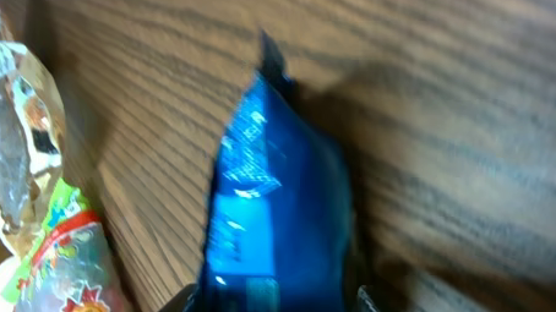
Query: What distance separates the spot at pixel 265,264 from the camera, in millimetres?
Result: I'd say 84mm.
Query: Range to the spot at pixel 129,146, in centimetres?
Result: Estimated at 20.4cm.
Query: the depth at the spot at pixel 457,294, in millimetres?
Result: That's 101mm.
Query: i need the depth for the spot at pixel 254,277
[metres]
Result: The spot at pixel 254,277 sits about 0.084m away.
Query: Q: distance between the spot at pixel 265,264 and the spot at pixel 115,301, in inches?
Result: 5.8in or so.
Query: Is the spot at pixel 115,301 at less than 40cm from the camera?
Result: Yes
